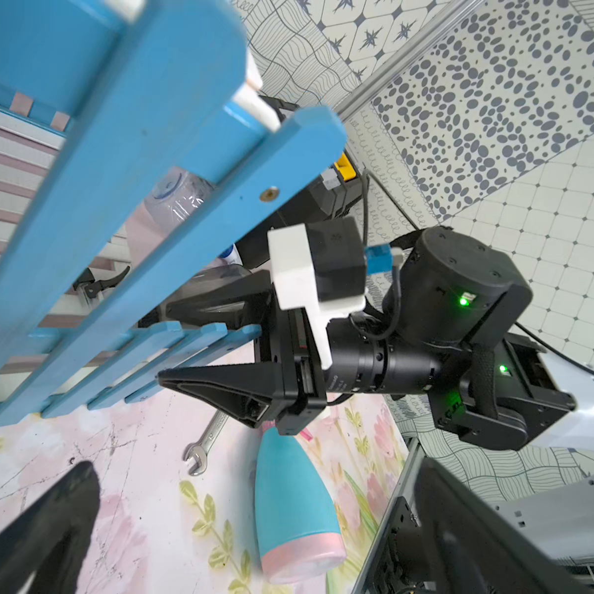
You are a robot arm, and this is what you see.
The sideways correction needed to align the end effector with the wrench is 6 centimeters left.
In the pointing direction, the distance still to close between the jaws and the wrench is 18 centimeters.
